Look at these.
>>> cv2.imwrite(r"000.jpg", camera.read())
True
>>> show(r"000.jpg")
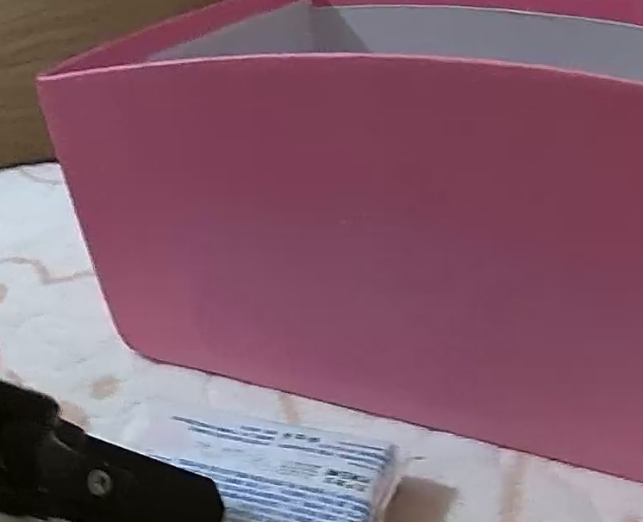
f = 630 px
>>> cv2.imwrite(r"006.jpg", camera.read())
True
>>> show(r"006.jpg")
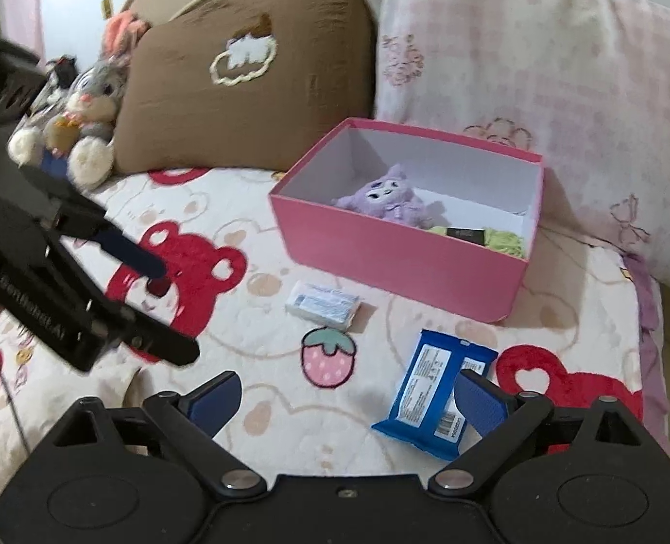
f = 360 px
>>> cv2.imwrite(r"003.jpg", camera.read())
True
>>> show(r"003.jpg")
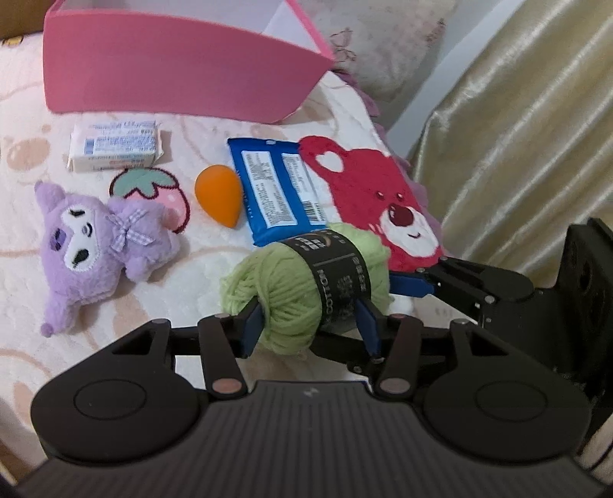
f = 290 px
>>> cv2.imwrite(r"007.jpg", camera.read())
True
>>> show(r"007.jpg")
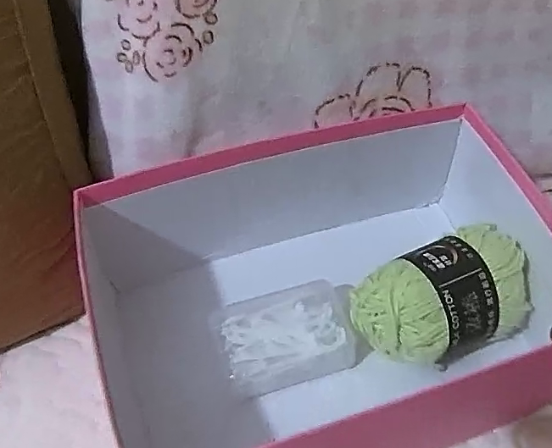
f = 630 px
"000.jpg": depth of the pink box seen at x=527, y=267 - 0.146 m
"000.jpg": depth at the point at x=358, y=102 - 0.143 m
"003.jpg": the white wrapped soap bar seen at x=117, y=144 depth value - 0.188 m
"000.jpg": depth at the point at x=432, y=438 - 0.186 m
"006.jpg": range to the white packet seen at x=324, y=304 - 0.399 m
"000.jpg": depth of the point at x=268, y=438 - 0.152 m
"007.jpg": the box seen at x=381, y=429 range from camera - 0.309 m
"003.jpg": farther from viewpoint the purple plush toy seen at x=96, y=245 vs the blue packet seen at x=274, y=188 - the blue packet
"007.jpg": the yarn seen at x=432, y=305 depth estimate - 0.373 m
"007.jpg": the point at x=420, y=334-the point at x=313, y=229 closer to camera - the point at x=420, y=334
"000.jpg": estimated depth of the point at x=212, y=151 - 0.168 m
